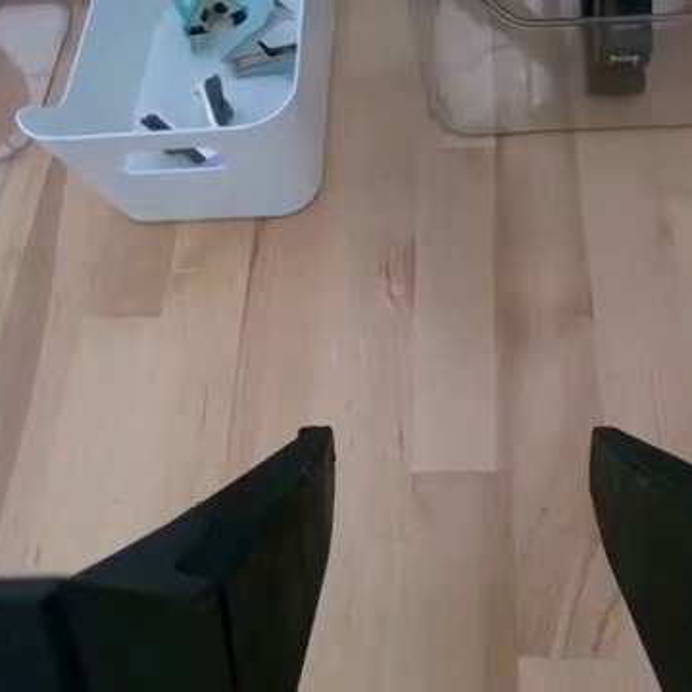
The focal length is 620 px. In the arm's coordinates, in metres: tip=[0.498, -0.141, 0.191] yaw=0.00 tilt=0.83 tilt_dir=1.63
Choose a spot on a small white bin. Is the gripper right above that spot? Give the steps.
Small white bin: at (139, 70)
Where the gripper would land: (466, 587)
Gap right in the picture ≈ -0.193 m
Gap up in the picture ≈ 0.304 m
Picture right, in the arm's axes = (cos(yaw), sin(yaw)) = (cos(0.00), sin(0.00)) = (1.000, 0.000)
Picture up, in the arm's axes = (-sin(yaw), cos(yaw)) = (0.000, 1.000)
Move = gap right × picture right + gap up × picture up = -0.193 × (1.000, 0.000) + 0.304 × (0.000, 1.000) = (-0.193, 0.304) m
New position = tip + move = (0.498, -0.141) + (-0.193, 0.304) = (0.305, 0.163) m
Length of the move = √((-0.193)² + 0.304²) = 0.360 m
Lined up (within 0.02 m)? 0.360 ≥ 0.02, so no
